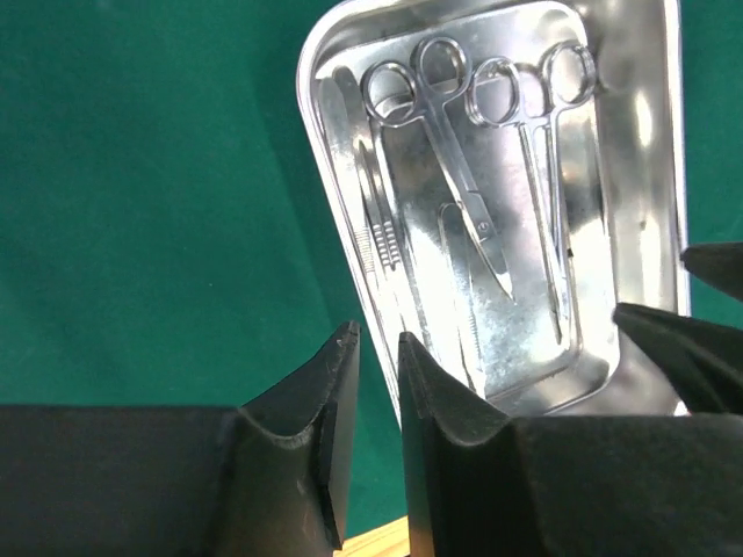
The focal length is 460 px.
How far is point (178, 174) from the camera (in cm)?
18.6
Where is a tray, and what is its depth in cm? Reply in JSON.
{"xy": [424, 277], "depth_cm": 23.0}
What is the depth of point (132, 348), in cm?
20.0
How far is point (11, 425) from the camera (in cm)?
3.4
